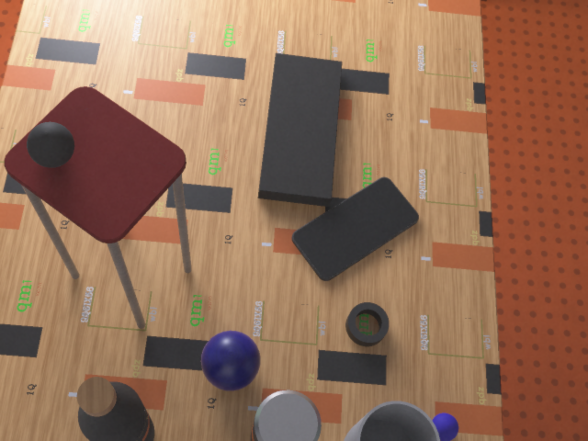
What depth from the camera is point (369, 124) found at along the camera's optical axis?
3.341 ft

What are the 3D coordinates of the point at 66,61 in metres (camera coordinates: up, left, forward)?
(0.217, 0.309, 1.016)

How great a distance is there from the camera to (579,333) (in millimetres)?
1736

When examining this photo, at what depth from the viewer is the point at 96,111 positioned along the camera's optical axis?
0.66 m

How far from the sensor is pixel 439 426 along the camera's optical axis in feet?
2.74

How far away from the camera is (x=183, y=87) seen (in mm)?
1015

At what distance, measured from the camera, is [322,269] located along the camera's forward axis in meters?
0.92

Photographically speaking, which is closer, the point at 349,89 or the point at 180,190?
the point at 180,190

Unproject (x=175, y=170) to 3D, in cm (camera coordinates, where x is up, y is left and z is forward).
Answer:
(4.3, 10.3, 64.5)

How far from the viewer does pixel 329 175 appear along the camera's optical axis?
3.130 feet

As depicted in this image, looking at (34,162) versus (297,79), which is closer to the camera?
(34,162)

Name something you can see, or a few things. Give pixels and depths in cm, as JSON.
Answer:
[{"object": "ball", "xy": [231, 360], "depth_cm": 80.5}, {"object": "box", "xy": [301, 130], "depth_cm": 97.6}]

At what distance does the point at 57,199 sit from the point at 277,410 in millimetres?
293

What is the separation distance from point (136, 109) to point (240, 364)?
0.39 metres

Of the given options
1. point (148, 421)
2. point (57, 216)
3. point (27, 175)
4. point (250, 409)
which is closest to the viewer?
point (27, 175)

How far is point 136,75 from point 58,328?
35.9cm

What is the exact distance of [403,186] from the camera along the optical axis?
3.231 feet

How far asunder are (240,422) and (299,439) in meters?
0.14
